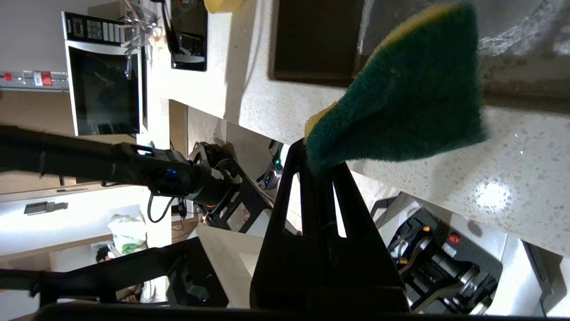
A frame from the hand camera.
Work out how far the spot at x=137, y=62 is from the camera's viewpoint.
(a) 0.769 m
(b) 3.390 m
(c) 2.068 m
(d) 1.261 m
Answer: (d)
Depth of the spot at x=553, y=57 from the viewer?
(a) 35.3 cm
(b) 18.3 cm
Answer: (a)
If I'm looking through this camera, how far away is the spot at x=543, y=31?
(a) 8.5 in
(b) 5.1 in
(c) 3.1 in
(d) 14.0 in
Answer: (d)
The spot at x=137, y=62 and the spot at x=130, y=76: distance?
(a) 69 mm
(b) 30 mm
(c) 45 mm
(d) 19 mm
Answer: (a)
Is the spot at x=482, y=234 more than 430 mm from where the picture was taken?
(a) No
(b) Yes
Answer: (b)
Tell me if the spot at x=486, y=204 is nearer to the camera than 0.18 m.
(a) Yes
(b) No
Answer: (b)
